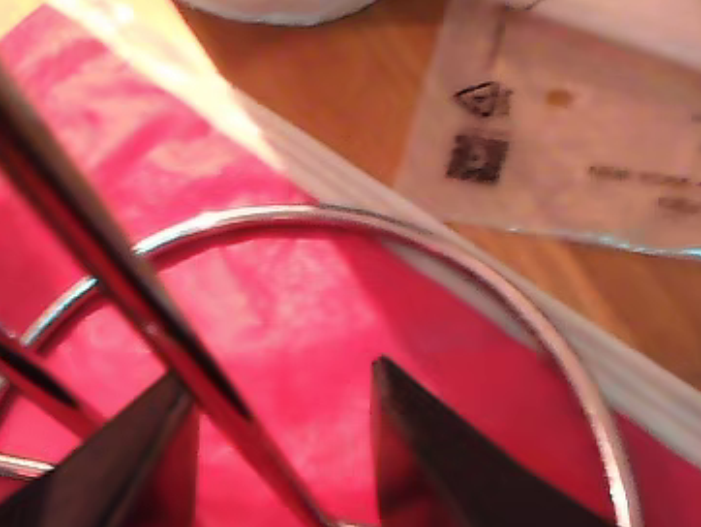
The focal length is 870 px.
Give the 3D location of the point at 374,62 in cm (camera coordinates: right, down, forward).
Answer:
(0.6, -5.1, 22.3)

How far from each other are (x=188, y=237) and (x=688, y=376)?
0.109 metres

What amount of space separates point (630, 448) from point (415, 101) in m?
0.093

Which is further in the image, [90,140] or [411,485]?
[90,140]

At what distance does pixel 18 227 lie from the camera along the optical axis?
21.1 centimetres

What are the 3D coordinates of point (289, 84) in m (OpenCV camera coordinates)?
(-0.016, -0.046, 0.223)

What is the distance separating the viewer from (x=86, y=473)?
94 mm

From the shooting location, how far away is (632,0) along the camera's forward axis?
21.7 cm

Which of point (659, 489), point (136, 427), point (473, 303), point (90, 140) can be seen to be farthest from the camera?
point (90, 140)

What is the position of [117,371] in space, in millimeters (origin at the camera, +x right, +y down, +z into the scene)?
(-51, 24, 190)

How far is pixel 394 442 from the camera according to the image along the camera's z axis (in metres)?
0.115

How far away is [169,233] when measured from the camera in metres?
0.202

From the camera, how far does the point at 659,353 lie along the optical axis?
180mm

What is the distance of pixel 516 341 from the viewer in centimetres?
18.3

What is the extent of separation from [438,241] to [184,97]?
7.9cm

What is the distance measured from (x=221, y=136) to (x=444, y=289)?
0.070m

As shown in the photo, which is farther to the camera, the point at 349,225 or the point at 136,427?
the point at 349,225

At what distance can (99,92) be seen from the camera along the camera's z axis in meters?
0.229

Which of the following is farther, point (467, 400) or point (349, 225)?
point (349, 225)

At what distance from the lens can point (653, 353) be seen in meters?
0.180

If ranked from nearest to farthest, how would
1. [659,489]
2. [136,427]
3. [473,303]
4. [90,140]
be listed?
[136,427], [659,489], [473,303], [90,140]

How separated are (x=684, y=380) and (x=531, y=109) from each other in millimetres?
70

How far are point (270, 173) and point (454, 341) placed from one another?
0.200ft
